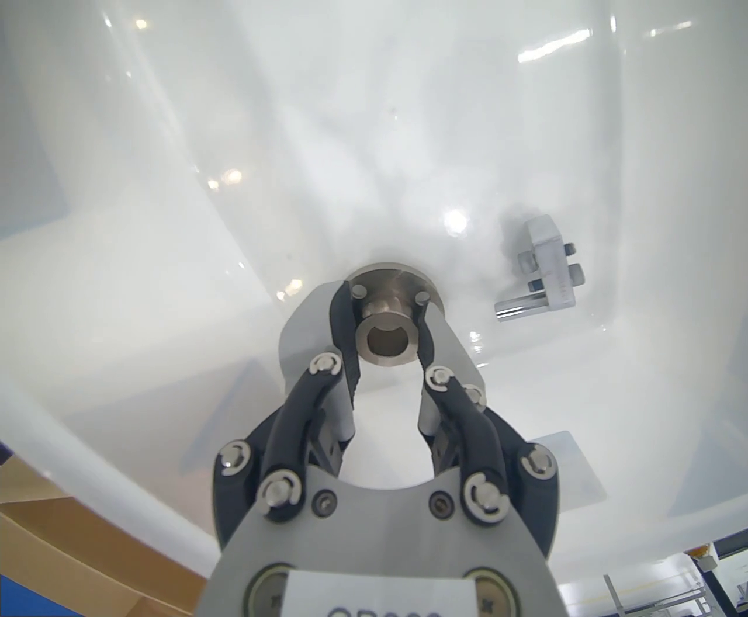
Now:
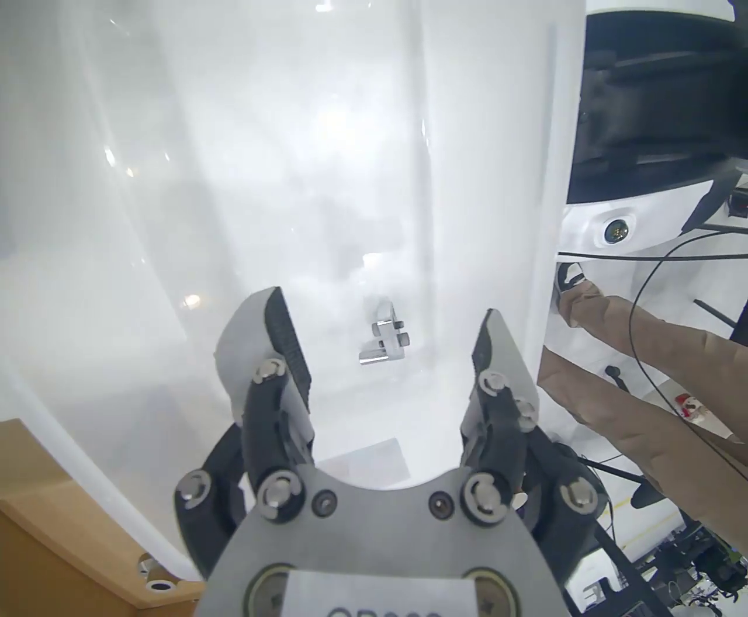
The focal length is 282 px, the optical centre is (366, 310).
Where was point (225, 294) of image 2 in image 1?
[307, 232]
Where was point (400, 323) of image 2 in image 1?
[570, 247]
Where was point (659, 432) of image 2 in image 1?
out of view
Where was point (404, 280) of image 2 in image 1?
[573, 176]
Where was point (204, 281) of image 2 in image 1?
[280, 217]
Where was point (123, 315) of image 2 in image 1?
[197, 274]
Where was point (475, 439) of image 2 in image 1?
on the gripper
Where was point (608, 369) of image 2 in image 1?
out of view
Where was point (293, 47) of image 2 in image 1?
out of view
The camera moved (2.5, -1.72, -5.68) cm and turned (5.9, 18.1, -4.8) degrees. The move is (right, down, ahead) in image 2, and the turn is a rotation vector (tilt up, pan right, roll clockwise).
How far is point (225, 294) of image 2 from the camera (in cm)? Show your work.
Match in image 1: (307, 232)
Lens distortion: small
Corrected for the turn = (307, 232) rotated by (-5.9, -18.1, 4.8) degrees = (213, 246)
Disparity in y = 246 − 294 = -48 px
Pixels from centre = 246 − 310 = -64 px
Depth = (focal length × move down − pixels from centre × move ahead) ÷ disparity = (282 × (-1.72) − (-64) × (-5.68)) ÷ (-48) = (-485.04 − 363.52) ÷ (-48) = -848.56 ÷ (-48) = 17.7 cm
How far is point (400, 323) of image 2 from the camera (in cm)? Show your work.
Match in image 1: (570, 247)
Lens distortion: small
Corrected for the turn = (570, 247) rotated by (-5.9, -18.1, 4.8) degrees = (457, 295)
Disparity in x = 457 − 400 = 57 px
Pixels from centre = 457 − 366 = 91 px
Depth = (focal length × move right − pixels from centre × move ahead) ÷ disparity = (282 × 2.5 − 91 × (-5.68)) ÷ 57 = (705 − (-516.88)) ÷ 57 = 1221.88 ÷ 57 = 21.4 cm
